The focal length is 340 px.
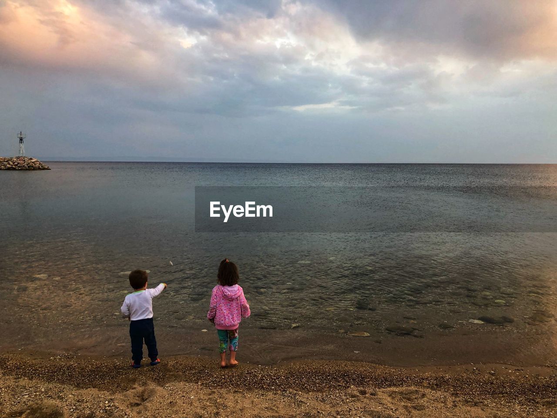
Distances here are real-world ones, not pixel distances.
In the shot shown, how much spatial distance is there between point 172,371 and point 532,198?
48.4 meters

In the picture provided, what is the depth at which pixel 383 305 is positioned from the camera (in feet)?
30.2

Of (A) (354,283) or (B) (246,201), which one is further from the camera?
(B) (246,201)

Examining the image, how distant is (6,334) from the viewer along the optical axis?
7.21 metres

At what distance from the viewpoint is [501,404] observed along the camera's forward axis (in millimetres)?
5113

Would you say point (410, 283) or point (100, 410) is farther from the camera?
point (410, 283)

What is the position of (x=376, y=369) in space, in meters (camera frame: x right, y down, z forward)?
(1.80, 2.94, 6.21)

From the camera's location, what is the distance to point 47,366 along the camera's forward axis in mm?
6035

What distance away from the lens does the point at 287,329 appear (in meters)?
7.73

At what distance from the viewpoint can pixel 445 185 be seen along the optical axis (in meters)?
67.2

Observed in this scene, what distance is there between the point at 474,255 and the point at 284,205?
19132 mm

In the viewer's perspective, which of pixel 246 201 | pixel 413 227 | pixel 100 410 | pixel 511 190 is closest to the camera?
pixel 100 410

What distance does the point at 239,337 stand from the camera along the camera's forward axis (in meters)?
7.37

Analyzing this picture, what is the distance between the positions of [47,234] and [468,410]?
1895 cm

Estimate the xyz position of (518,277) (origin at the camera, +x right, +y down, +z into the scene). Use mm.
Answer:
(8268, 2357, 11633)

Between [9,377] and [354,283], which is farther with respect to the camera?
[354,283]

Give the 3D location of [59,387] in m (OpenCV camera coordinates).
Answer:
(-3.43, 2.80, 5.29)

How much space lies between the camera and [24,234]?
17.0 meters

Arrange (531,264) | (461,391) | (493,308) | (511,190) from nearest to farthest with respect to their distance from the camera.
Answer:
(461,391), (493,308), (531,264), (511,190)

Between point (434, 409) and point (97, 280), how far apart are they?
992cm

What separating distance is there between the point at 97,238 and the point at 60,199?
66.4ft

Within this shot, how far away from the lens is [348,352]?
6.83m

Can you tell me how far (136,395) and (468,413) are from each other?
15.9 ft
